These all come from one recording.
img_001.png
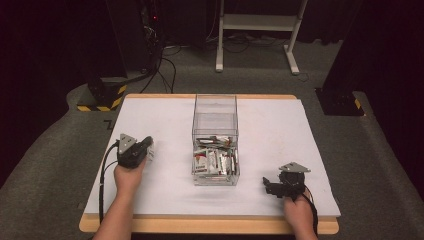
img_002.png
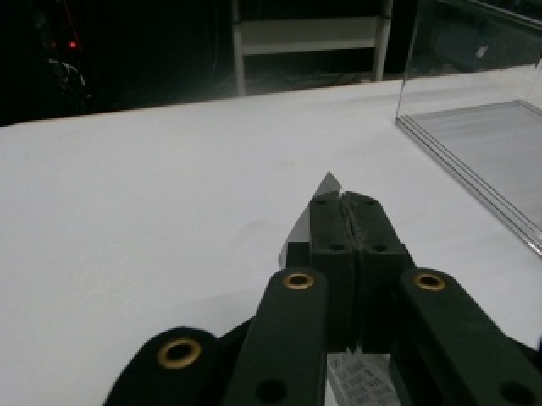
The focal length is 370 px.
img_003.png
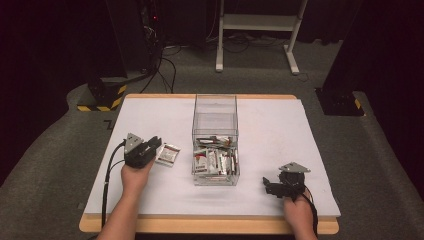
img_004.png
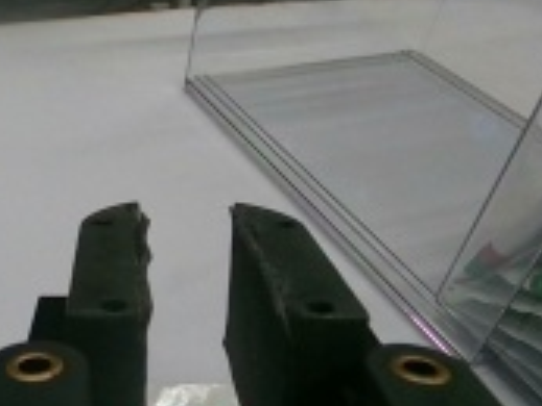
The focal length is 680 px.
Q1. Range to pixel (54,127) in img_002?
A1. ~33.1 cm

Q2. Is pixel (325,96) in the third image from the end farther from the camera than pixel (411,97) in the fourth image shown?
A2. Yep

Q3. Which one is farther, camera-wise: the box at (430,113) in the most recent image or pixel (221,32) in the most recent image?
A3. Pixel (221,32) in the most recent image

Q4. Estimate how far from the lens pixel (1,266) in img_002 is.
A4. ~21.1 cm

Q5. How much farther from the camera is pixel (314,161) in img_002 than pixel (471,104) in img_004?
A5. 8.0 cm

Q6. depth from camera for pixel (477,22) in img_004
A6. ~19.6 cm

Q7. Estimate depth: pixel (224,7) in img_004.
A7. ~29.3 cm

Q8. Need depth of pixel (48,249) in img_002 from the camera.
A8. ~21.9 cm

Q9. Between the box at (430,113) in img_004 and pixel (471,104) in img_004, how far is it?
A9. ~1.5 cm

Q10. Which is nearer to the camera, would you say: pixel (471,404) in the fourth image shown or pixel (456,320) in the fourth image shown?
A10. Pixel (471,404) in the fourth image shown

